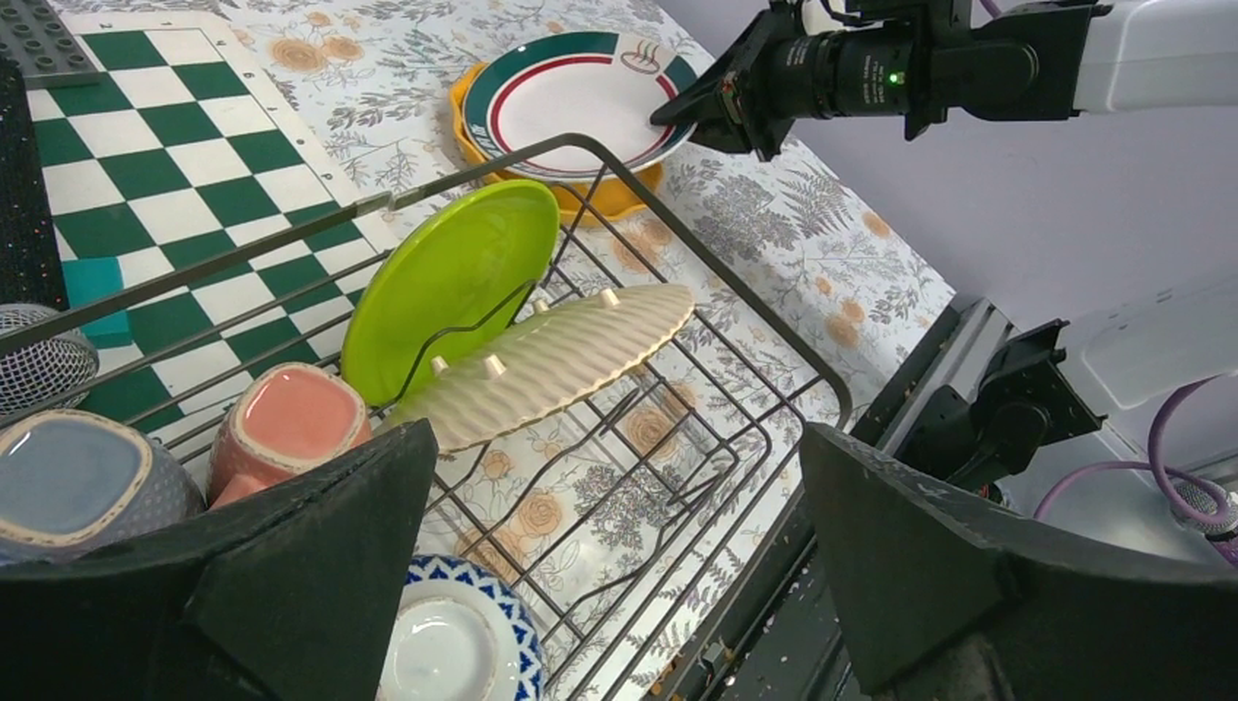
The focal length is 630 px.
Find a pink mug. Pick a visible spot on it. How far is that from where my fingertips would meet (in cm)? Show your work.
Where the fingertips would meet: at (612, 436), depth ≈ 14.9 cm
Pink mug: at (298, 416), depth ≈ 23.8 cm
Forward = object depth − fingertip depth = 23.8 − 14.9 = 8.9 cm
Right of the fingertips ≈ -12.1 cm
Down from the fingertips ≈ 0.4 cm
Straight-line distance = √(forward² + right² + down²) = √(8.9² + (-12.1)² + 0.4²) = 15.0 cm
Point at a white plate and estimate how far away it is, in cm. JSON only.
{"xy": [466, 649], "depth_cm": 25.2}
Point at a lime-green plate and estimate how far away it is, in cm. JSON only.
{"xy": [479, 249], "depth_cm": 32.0}
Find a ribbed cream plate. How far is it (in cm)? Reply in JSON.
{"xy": [581, 342], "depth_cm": 27.5}
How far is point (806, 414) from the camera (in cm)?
52.3
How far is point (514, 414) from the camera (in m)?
0.25
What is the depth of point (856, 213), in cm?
74.3
